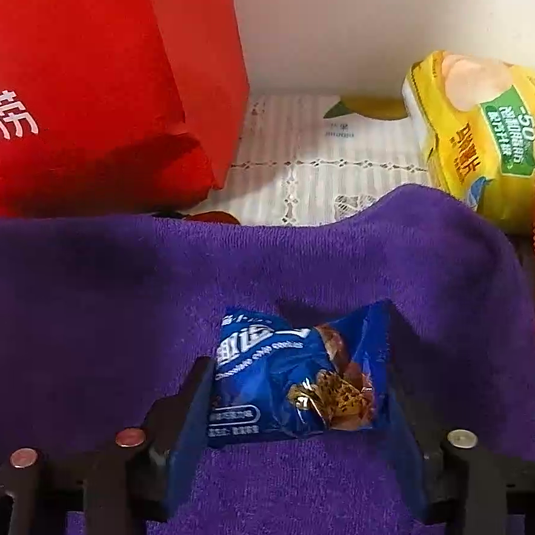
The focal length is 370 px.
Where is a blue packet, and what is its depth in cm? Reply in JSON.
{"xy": [283, 382], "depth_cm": 10.2}
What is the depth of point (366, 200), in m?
0.190
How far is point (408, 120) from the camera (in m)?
0.217
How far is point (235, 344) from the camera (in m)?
0.111
